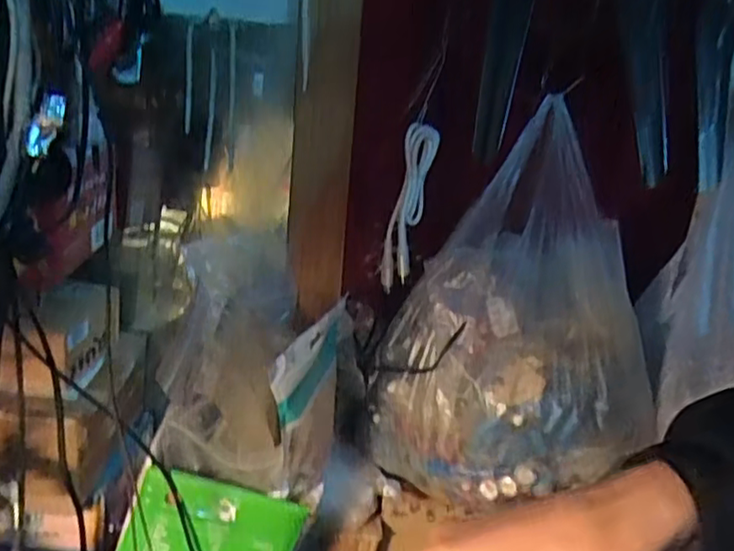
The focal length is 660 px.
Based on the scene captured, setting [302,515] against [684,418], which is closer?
[684,418]

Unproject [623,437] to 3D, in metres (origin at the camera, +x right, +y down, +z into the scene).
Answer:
(0.193, 0.122, 0.497)

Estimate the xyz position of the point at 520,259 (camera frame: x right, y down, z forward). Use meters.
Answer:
(0.123, -0.012, 0.530)

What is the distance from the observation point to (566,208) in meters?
0.533

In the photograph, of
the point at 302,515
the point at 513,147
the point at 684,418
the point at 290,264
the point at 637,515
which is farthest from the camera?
the point at 290,264

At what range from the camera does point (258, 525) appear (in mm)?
487

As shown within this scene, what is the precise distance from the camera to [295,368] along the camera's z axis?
447 mm

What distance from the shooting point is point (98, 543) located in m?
0.576

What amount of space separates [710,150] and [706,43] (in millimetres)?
78

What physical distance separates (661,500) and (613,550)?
34 mm

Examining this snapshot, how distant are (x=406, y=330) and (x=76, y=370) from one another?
0.962ft

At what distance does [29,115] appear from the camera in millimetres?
341

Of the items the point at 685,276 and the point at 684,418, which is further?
the point at 685,276

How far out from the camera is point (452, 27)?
1.745 feet

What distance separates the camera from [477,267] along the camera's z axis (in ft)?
1.708

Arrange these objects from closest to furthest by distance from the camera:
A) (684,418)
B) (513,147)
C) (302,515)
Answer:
(684,418)
(302,515)
(513,147)

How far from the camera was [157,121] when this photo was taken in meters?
0.937

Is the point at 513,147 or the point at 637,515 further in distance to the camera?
the point at 513,147

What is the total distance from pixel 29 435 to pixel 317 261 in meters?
0.312

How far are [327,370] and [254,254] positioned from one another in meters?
0.167

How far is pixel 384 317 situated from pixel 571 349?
0.641 ft

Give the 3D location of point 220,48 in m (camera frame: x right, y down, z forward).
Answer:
(-0.147, -0.228, 0.663)

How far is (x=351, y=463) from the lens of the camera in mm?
629
